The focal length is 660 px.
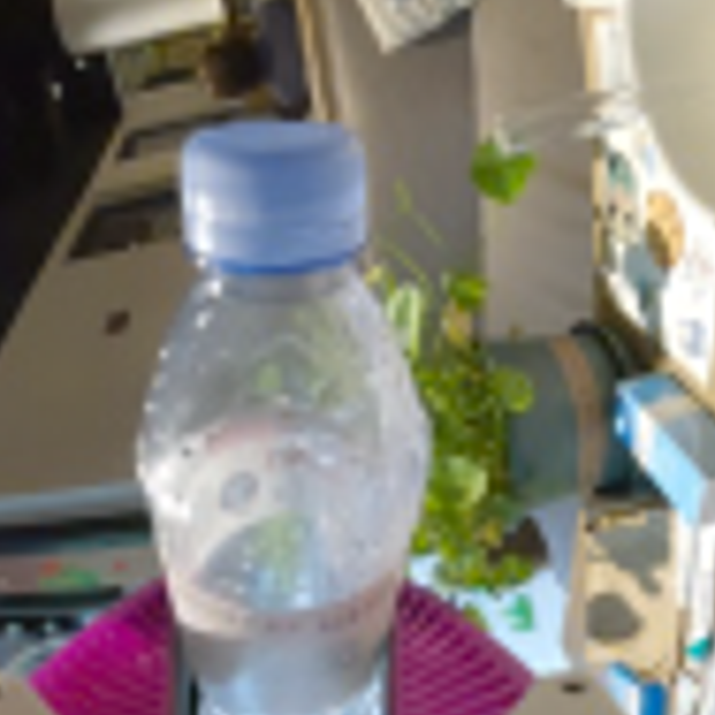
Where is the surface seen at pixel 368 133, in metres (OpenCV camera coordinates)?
(0.031, -0.480, 1.374)

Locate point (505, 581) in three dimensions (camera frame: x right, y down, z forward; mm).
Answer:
(114, 168, 471)

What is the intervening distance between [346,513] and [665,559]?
16.55 inches

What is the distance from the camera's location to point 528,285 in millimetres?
1268

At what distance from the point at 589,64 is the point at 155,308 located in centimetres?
270.2

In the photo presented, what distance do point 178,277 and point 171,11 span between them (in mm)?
2588

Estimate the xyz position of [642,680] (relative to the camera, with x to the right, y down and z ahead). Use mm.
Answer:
(238, 263, 457)

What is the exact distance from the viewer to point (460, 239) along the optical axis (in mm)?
1473

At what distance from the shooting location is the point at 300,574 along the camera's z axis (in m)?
0.096

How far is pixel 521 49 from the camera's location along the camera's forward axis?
1.014m

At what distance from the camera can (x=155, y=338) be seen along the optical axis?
8.728ft

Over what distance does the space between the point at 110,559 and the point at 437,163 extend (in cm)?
141.7

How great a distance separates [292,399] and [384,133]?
1.374m

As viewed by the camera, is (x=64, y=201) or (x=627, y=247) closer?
(x=627, y=247)

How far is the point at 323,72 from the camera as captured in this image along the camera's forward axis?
1.341m

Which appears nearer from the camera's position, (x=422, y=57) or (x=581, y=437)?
(x=581, y=437)

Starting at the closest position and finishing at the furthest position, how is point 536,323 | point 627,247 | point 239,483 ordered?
point 239,483 → point 627,247 → point 536,323

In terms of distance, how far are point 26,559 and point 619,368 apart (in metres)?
1.906

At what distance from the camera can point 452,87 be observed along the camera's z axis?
4.293 ft

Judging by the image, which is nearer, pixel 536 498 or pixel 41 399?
pixel 536 498

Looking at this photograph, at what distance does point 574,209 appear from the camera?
0.988 metres

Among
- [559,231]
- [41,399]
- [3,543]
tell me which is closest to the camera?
[559,231]

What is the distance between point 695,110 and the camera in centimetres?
15.7
